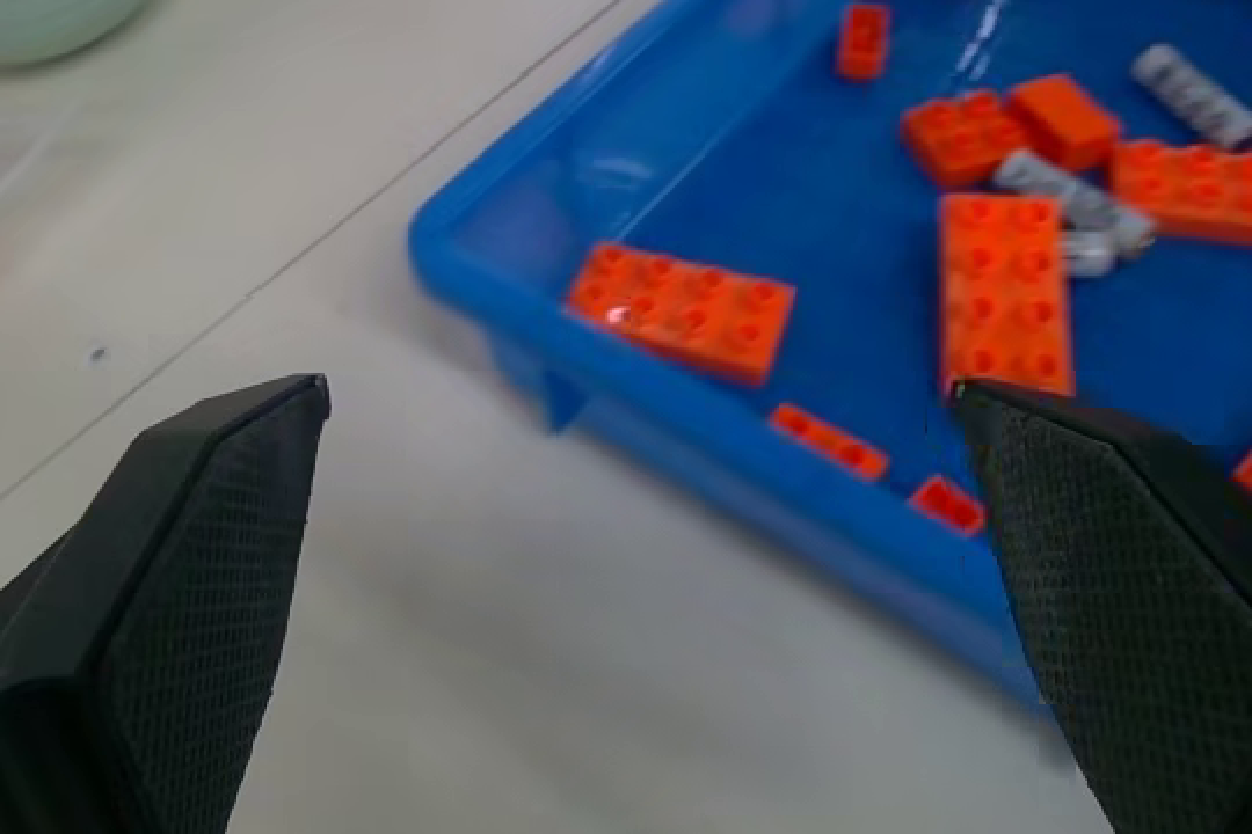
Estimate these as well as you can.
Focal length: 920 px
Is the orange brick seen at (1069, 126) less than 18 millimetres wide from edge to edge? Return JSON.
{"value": false}
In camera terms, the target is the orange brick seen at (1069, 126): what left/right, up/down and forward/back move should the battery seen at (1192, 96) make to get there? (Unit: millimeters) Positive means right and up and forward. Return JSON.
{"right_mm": -45, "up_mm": -12, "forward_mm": -7}
